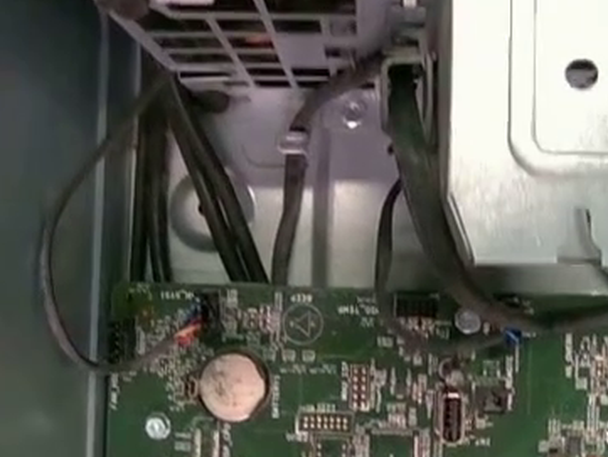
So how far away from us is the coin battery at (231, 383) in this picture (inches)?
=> around 7.9 inches
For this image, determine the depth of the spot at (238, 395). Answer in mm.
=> around 200 millimetres
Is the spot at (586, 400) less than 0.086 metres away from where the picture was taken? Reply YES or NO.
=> NO
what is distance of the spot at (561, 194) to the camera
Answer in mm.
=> around 120 millimetres
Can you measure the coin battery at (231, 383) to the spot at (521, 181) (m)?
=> around 0.114 metres
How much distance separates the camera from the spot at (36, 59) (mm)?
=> around 167 millimetres
